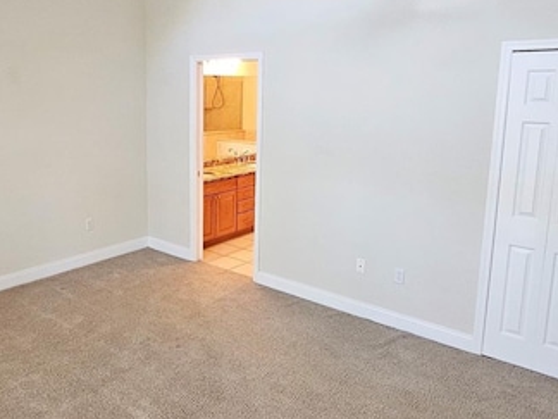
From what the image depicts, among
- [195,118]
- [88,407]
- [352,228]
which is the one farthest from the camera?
[195,118]

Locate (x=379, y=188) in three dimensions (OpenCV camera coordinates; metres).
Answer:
(0.73, -0.17, 3.80)

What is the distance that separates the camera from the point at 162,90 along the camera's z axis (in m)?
4.97

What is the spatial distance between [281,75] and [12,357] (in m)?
2.89

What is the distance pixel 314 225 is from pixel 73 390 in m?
2.18

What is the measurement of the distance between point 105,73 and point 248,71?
7.02 ft

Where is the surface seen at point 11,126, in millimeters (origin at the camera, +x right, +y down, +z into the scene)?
(-2330, -715, 4042)

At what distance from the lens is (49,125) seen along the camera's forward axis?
4.31m

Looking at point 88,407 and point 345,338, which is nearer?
point 88,407

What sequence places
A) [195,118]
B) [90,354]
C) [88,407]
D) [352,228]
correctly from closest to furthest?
[88,407] < [90,354] < [352,228] < [195,118]

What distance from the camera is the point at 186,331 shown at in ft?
12.2

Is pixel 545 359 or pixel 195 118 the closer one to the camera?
pixel 545 359

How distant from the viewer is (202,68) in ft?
15.4

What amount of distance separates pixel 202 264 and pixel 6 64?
2619 mm

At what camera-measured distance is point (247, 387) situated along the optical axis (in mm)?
3112

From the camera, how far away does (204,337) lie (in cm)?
368

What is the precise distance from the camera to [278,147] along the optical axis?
4.25 m

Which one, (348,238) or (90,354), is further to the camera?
(348,238)

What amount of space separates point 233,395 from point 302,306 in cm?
136

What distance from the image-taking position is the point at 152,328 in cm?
375

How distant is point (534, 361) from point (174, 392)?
2303 millimetres

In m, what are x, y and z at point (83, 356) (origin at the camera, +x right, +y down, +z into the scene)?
(-1.33, 0.98, 3.33)

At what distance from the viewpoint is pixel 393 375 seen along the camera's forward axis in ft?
11.0
